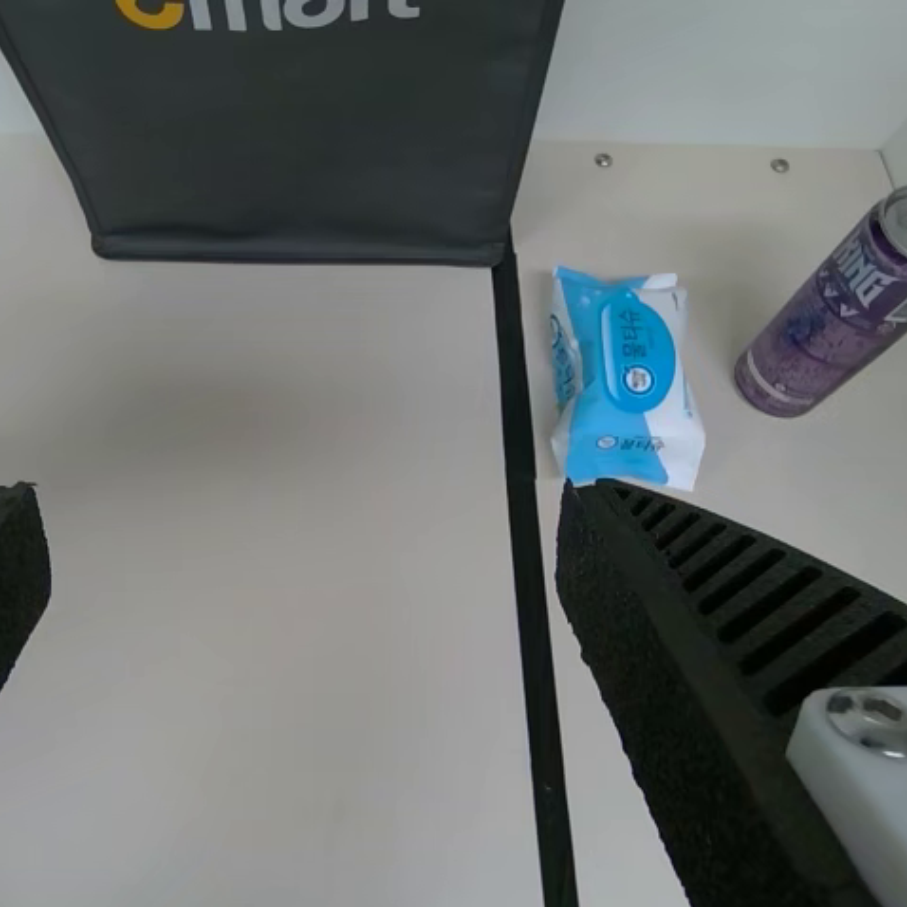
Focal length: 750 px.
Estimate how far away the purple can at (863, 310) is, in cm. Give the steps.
Real size ≈ 5.8 cm
Edge pixels: (824, 262), (891, 345)
Size in the image = √((891 − 824)² + (345 − 262)²) = 107 px
Depth = focal length × real size / size in the image = 750 × 5.8 / 107 = 40.7 cm
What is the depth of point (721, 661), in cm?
7.5
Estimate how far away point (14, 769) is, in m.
0.396
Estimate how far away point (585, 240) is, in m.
0.556
